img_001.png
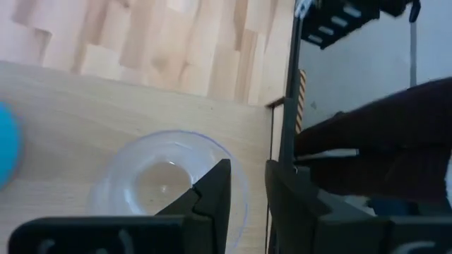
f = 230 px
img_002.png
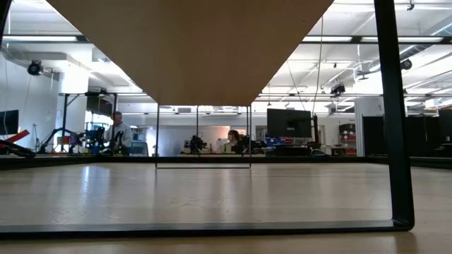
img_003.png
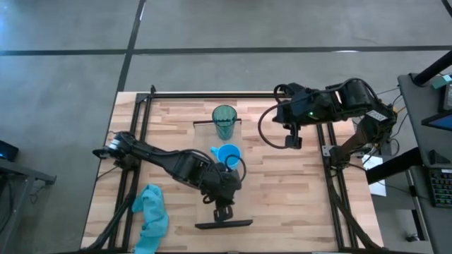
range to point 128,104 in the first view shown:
198 mm.
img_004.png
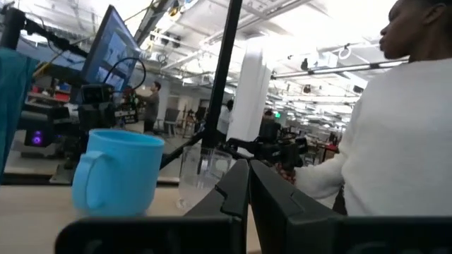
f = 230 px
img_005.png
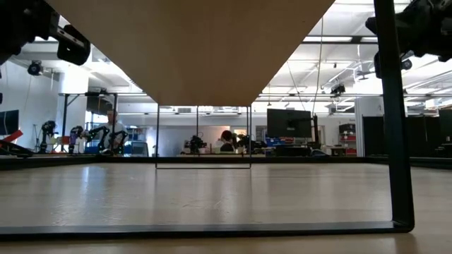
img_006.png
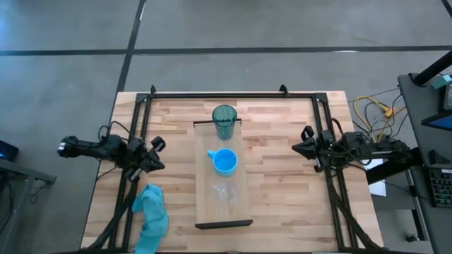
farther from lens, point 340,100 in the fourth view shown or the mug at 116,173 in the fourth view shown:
Point 340,100 in the fourth view shown.
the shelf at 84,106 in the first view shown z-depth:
186 mm.
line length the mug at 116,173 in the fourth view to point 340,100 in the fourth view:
5387 mm.
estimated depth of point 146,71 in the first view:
349 mm.
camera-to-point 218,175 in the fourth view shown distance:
344 mm.
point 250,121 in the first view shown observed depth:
233 mm.
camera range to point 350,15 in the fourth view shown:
3291 mm.
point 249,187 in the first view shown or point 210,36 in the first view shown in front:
Point 249,187 in the first view shown.
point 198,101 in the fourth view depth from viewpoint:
4979 mm.
